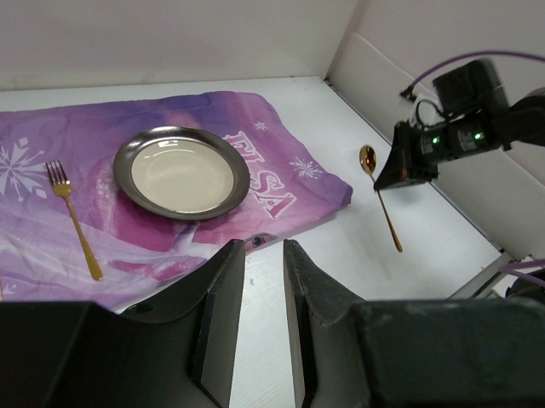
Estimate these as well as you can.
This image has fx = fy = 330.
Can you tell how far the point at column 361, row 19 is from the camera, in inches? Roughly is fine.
36 in
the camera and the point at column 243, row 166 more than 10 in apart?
Yes
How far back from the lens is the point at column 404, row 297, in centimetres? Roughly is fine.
57 cm
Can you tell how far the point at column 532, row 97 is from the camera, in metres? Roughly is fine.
0.38 m
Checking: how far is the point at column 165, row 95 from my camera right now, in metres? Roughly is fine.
0.72 m
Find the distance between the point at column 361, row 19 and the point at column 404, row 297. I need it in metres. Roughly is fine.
0.77 m
